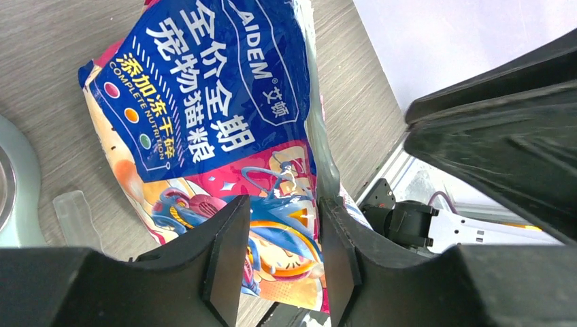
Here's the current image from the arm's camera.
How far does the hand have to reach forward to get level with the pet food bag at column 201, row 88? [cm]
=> ~6.6 cm
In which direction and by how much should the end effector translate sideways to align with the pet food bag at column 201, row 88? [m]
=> left 0.049 m
